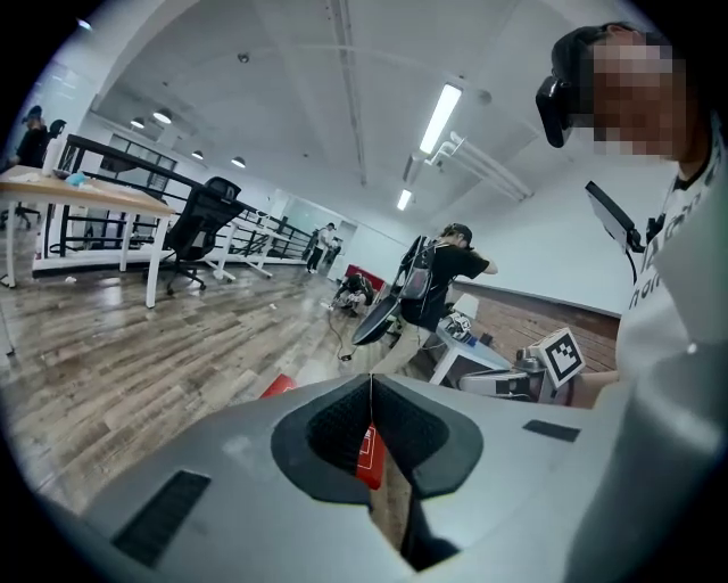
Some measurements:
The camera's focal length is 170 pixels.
- Of pixel (x=466, y=278) and pixel (x=383, y=259), which lies nearer to the camera? Reply in plain English.
- Pixel (x=466, y=278) is closer to the camera.
- Farther one, pixel (x=499, y=218) or pixel (x=232, y=290)? Reply in plain English.
- It would be pixel (x=499, y=218).
- camera to pixel (x=306, y=329) distance pls
Reply in plain English.
- 6.2 ft or so.
- Guess how far pixel (x=482, y=188) is from the lens. Reply in plain English.
- 8.0 ft from the camera.
- i need the depth for pixel (x=354, y=218)
Reply in plain English.
- Estimated at 16.5 ft.
